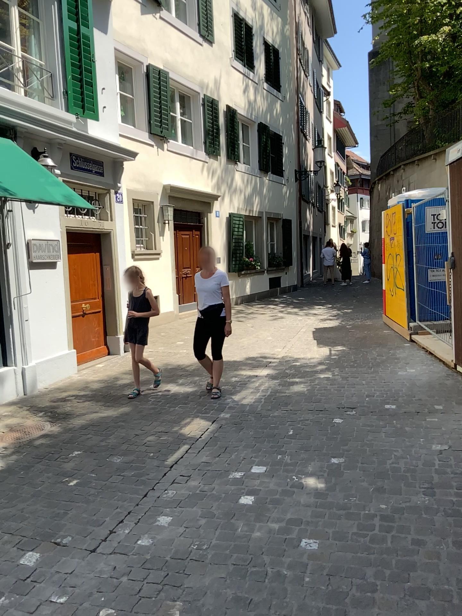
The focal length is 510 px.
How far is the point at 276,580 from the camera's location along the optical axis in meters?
2.44

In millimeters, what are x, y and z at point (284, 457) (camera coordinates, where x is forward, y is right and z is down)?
(3848, 390, 1133)

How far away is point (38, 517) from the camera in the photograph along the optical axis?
3133 mm

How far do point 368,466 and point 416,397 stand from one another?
5.49 ft

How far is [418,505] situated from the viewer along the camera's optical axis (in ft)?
9.80

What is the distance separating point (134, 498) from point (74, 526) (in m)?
0.44

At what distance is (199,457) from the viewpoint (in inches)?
155

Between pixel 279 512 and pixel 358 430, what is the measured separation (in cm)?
145

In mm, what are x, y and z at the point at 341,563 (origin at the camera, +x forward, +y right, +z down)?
(2520, 539, 1262)

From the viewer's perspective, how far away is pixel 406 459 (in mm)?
3615

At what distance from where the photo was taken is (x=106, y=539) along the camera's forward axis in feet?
9.47

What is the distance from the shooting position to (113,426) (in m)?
4.68

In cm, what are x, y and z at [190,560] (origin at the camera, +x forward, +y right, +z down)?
(264, -22, 131)

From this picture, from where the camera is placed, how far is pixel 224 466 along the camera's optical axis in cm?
375

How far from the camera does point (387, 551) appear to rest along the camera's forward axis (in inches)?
102
